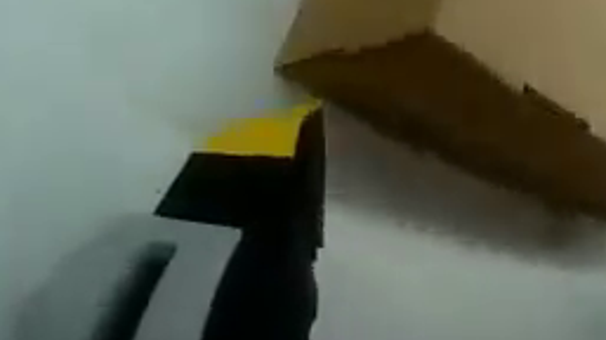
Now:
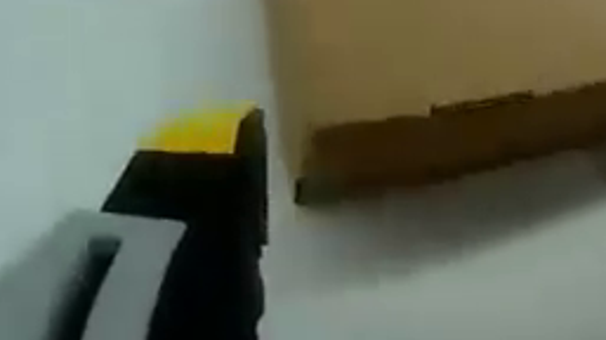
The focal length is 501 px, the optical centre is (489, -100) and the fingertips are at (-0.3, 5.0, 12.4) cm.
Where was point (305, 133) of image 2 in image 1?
[407, 30]
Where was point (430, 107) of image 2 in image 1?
[523, 84]
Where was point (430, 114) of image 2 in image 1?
[521, 91]
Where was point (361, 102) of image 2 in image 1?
[477, 38]
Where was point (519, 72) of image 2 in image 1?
[586, 100]
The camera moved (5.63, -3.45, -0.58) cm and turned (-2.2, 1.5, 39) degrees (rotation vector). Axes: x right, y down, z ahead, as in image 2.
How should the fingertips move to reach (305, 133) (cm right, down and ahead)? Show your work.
Same point in image 1: (407, 30)
Lens distortion: too large to triangulate
Depth ≈ 13.9 cm
Right of the camera ≈ -5.8 cm
Down from the camera ≈ 7.4 cm
Offset = (right, down, depth) - fingertips = (-5.8, 7.4, 13.9) - (-0.3, 5.0, 12.4) = (-5.5, 2.4, 1.5) cm
Is that point where the fingertips would close? no
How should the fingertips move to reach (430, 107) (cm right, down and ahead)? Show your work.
Same point in image 1: (523, 84)
Lens distortion: large, but it mostly cancels out here
Without the rotation = (523, 84) rotated by (2.2, -1.5, -39) degrees = (611, 6)
Disparity in x = 611 - 430 = 181 px
Pixels from centre = 611 - 489 = 122 px
Depth = (focal length · move right - pixels from centre · move ahead) / disparity = (501 · 5.63 - 122 · (-0.58)) / 181 = (2820.63 - (-70.76)) / 181 = 2891.39 / 181 = 16.0 cm
Right of the camera ≈ -2.0 cm
Down from the camera ≈ 7.1 cm
Offset = (right, down, depth) - fingertips = (-2.0, 7.1, 16.0) - (-0.3, 5.0, 12.4) = (-1.7, 2.1, 3.6) cm
Is that point where the fingertips would close? no
